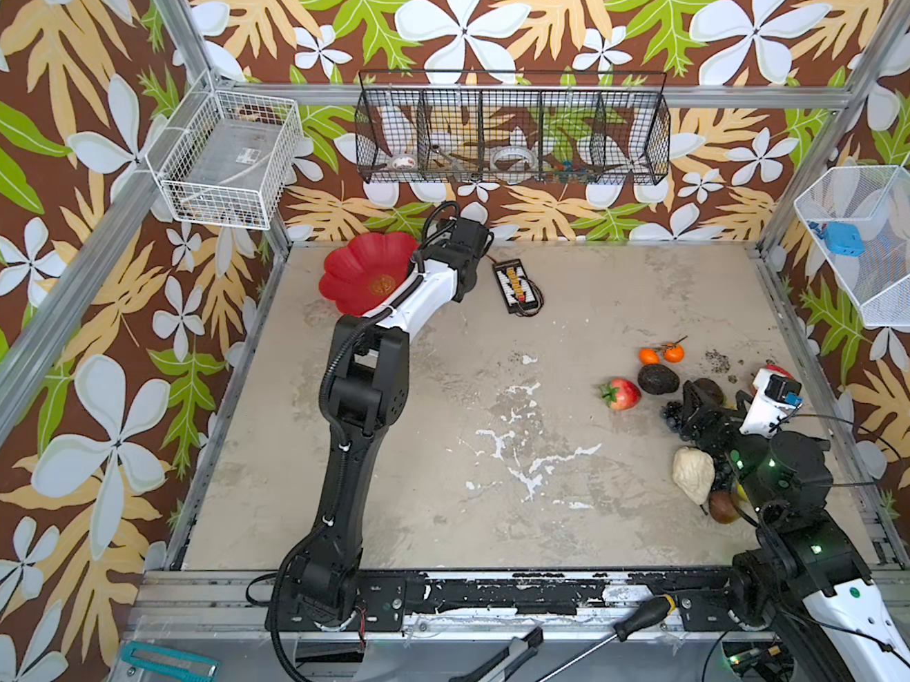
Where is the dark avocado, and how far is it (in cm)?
(656, 379), 94.3 cm
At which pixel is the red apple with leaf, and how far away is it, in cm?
(619, 394), 93.0 cm
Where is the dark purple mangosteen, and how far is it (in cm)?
(710, 389), 93.4 cm
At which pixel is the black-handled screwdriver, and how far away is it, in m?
(644, 618), 0.730 m
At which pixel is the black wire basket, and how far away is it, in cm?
(554, 128), 98.5 cm
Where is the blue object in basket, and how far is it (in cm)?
(843, 238), 87.2 cm
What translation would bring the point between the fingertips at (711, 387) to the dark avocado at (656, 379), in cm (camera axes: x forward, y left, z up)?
16.1, 3.4, -1.4
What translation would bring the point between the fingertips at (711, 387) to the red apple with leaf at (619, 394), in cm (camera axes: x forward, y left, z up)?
14.8, 10.7, -4.0
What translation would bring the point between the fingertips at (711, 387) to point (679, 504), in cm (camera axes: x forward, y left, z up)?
7.0, 2.4, -21.0
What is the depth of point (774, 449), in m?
0.582
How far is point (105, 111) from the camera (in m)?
0.696
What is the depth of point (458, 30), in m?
0.868
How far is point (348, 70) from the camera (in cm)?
92.0
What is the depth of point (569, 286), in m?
1.150
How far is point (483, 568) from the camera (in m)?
0.796
